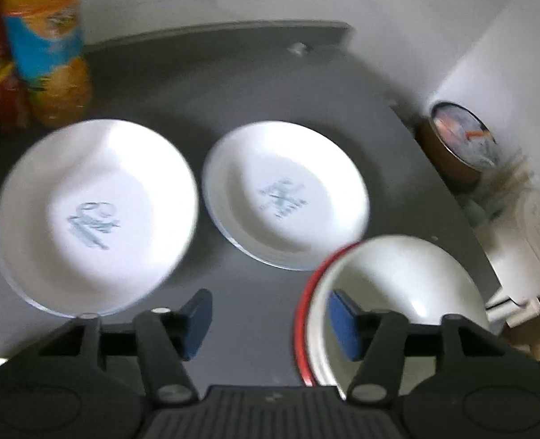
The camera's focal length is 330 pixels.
the surface at 427,40 depth (m): 0.657
more remote of the surface at 435,141 and the surface at 154,89: surface at 435,141
relative depth the surface at 268,1 wrt the surface at 30,302 (m): 0.185
depth reading for the surface at 81,206 (m): 0.299
measured depth of the surface at 209,346 (m): 0.275
the surface at 81,206–the surface at 154,89 distance (m): 0.186
dist the surface at 209,346 to the surface at 268,1 (m): 0.456
